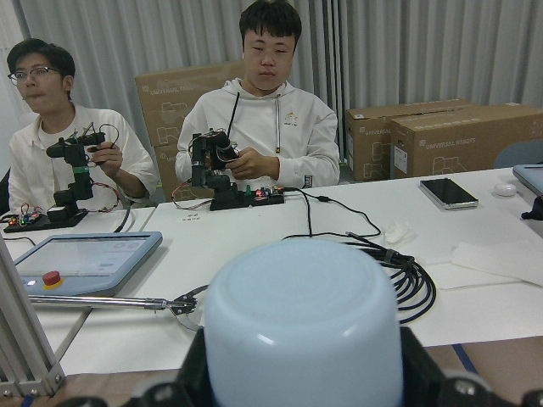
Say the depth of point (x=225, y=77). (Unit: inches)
104.3 in
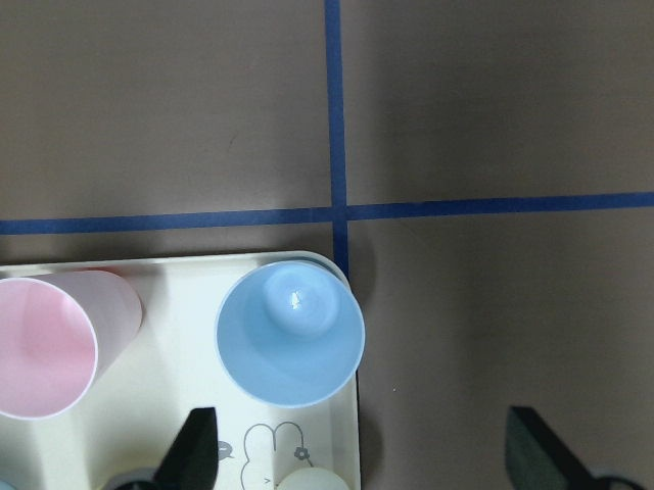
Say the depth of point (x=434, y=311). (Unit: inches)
12.7 in
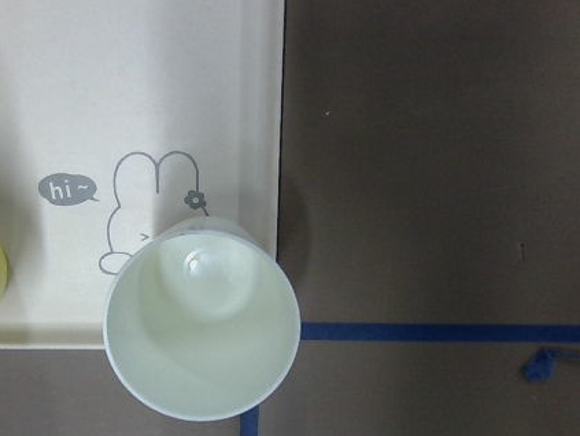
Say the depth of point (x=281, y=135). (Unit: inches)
12.3 in
